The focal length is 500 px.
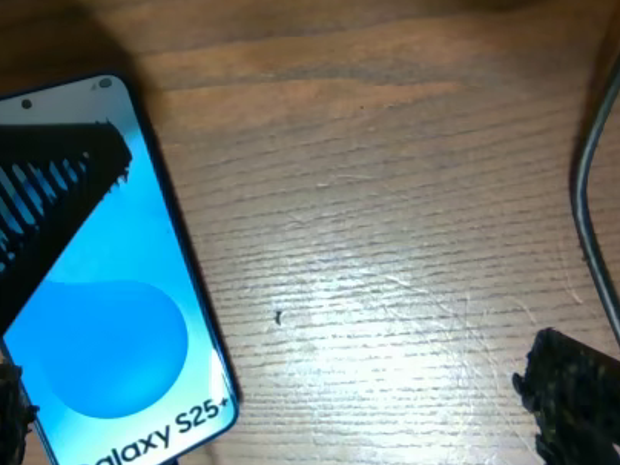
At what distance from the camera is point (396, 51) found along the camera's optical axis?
165 mm

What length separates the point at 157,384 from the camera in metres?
0.20

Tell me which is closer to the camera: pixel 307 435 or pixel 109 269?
pixel 109 269

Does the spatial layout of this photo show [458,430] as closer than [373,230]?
No

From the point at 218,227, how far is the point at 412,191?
0.244ft

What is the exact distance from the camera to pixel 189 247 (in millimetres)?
199

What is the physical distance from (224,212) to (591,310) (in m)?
0.13

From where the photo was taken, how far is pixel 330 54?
0.551 feet

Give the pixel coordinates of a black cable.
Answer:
(580, 200)

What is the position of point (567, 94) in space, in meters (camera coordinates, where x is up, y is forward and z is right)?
(0.043, 0.162, 0.079)

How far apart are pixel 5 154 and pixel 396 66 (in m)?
0.12

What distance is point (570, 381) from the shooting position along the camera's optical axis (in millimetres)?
85

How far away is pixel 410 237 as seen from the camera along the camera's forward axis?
184 mm

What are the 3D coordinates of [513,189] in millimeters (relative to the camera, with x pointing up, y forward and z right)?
(14, 173, 67)

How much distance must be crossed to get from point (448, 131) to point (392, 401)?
0.11 meters

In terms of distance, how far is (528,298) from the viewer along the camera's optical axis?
184 mm

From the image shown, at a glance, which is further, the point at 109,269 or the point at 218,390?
the point at 218,390

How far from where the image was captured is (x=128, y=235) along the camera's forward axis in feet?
0.61
